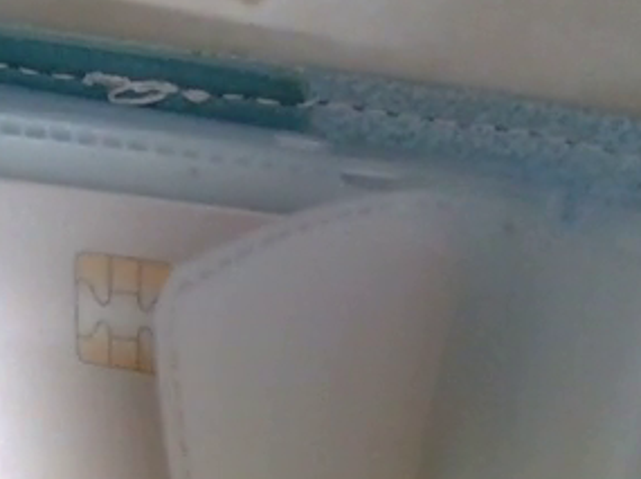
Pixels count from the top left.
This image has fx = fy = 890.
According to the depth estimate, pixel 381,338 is 7.8cm from the camera.
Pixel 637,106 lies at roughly 7.4cm from the camera.
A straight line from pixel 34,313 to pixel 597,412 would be 5.3cm long.
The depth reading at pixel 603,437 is 7.9cm.
